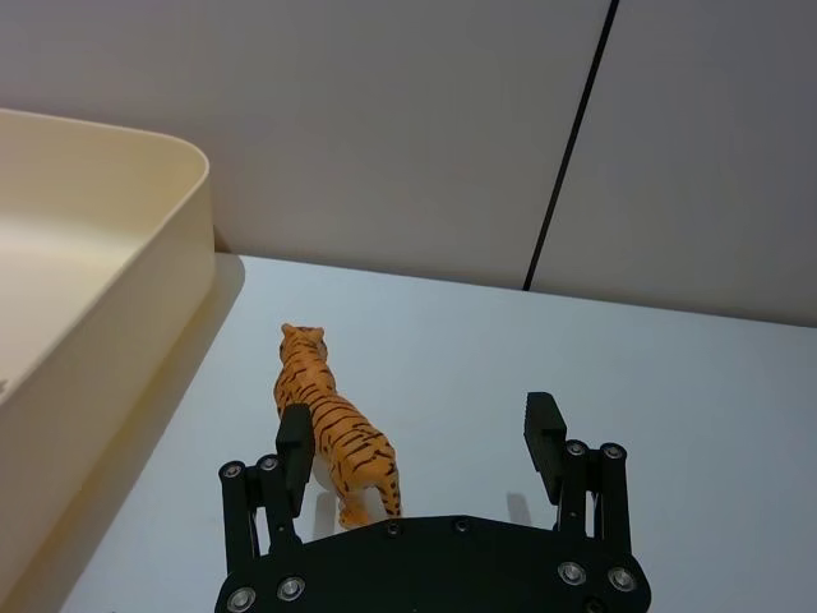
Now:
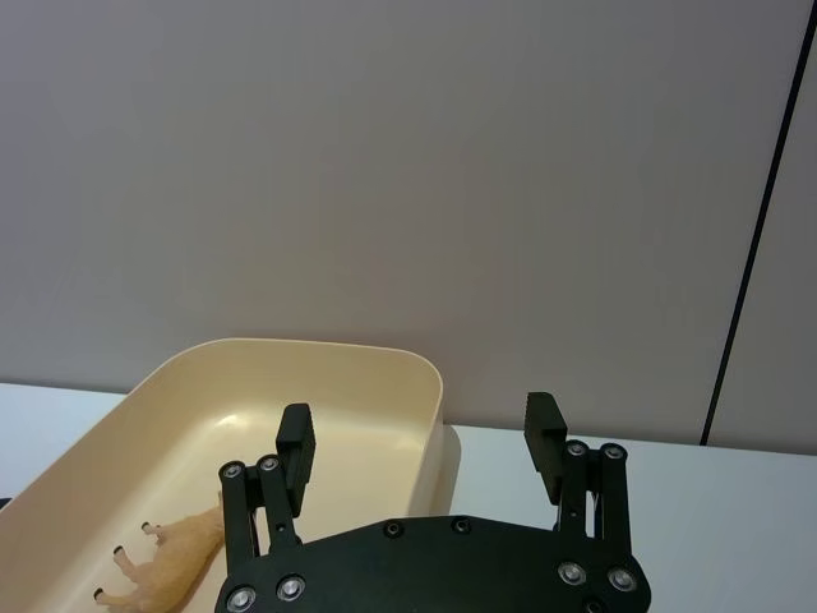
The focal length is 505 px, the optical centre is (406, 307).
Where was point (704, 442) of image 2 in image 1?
[527, 285]
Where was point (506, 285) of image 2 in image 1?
[304, 40]
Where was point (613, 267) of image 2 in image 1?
[443, 25]
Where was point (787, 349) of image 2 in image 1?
[623, 168]
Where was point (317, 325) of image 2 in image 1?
[36, 85]
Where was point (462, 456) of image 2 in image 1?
[243, 288]
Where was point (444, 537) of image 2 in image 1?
on the gripper
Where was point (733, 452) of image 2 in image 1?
[553, 299]
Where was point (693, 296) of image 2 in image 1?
[534, 83]
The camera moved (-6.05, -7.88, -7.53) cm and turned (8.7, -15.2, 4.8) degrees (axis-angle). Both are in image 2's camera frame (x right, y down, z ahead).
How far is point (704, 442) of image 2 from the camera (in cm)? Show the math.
In image 1: (527, 285)
Lens distortion: small
Corrected for the turn = (527, 285) rotated by (-8.7, 15.2, -4.8) degrees = (684, 347)
Disparity in y = 347 - 442 = -95 px
Pixels from centre = 347 - 307 = 40 px
Depth = (focal length * move down - pixels from centre * move ahead) / disparity = (505 * (-7.88) - 40 * (-7.53)) / (-95) = (-3979.4 - (-301.2)) / (-95) = -3678.2 / (-95) = 38.7 cm
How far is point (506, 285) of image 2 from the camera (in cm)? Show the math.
In image 1: (304, 40)
Lens distortion: small
Corrected for the turn = (304, 40) rotated by (-8.7, 15.2, -4.8) degrees = (425, 139)
Disparity in y = 139 - 285 = -146 px
Pixels from centre = 139 - 307 = -168 px
Depth = (focal length * move down - pixels from centre * move ahead) / disparity = (505 * (-7.88) - (-168) * (-7.53)) / (-146) = (-3979.4 - 1265.04) / (-146) = -5244.44 / (-146) = 35.9 cm
